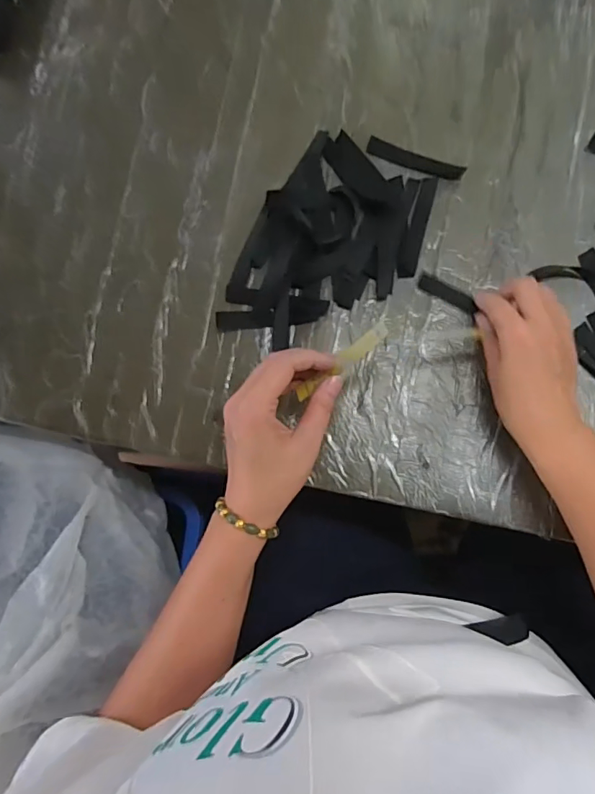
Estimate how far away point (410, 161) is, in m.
0.448
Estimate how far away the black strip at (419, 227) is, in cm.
43.8
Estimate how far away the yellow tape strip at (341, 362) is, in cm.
37.2
